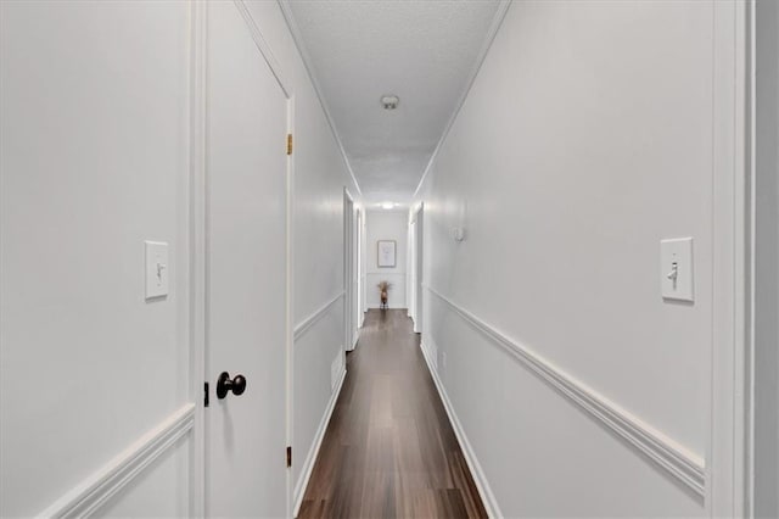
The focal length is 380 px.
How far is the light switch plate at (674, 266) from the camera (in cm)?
68.2
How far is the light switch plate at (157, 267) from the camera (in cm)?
78.2
